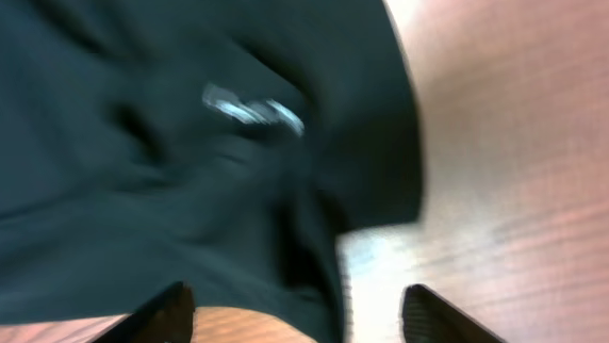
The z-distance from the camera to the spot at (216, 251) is 9.5 inches.
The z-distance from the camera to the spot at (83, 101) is 8.9 inches.
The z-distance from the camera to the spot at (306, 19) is 7.3 inches.
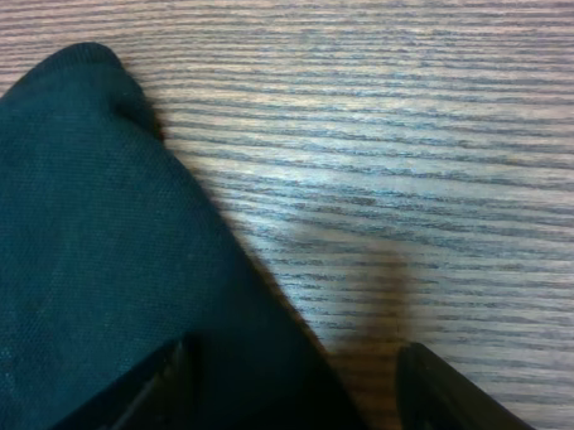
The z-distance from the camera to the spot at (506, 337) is 3.9 inches.
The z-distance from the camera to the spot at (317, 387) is 3.9 inches.
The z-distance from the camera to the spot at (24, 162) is 4.0 inches.
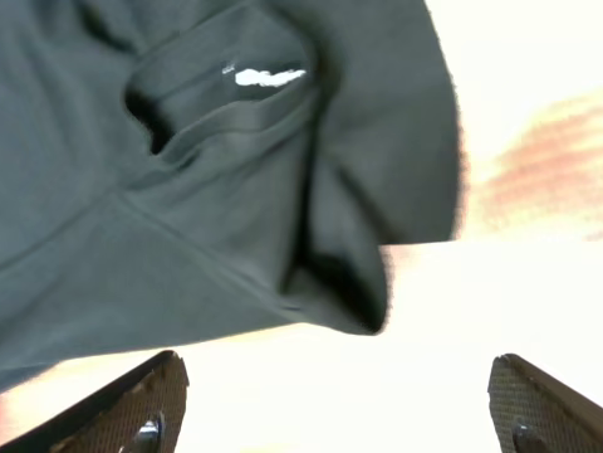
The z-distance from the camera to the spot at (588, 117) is 6.8 inches.
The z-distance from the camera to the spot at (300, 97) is 7.9 inches.
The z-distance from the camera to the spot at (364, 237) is 8.6 inches.
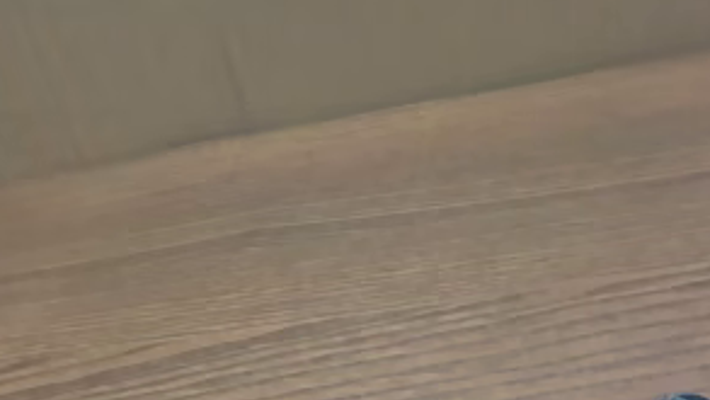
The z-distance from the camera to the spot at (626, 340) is 14.5 inches.
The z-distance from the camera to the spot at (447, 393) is 14.1 inches.
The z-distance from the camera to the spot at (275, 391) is 14.9 inches.
